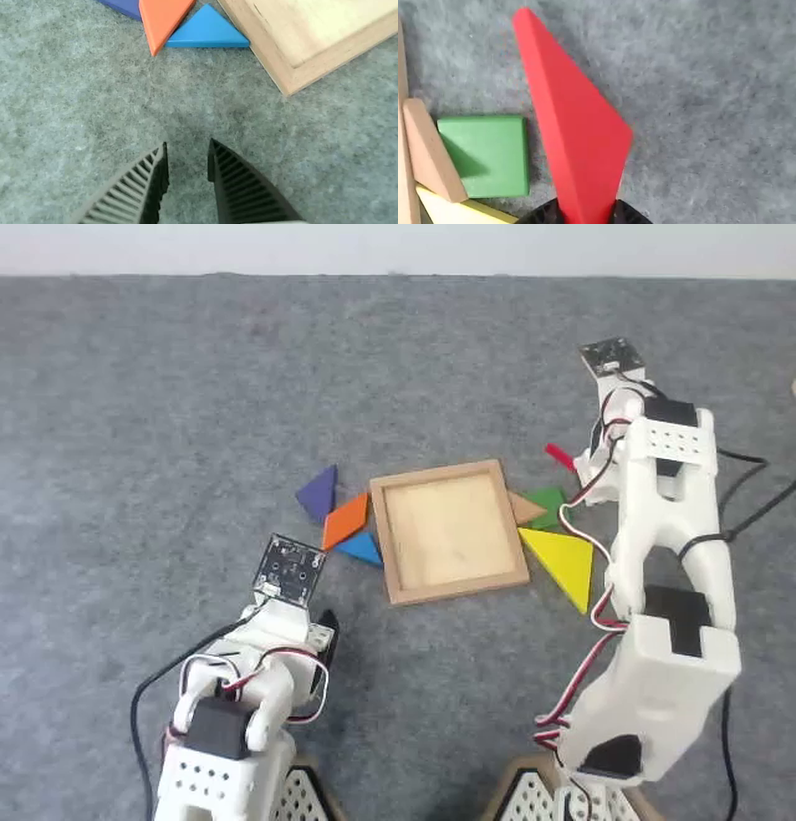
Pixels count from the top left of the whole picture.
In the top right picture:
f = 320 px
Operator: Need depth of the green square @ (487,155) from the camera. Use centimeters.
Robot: 14.2
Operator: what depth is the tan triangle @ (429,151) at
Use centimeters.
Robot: 13.4
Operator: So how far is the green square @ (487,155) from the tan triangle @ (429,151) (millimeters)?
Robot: 22
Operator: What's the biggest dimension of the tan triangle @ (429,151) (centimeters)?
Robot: 4.4
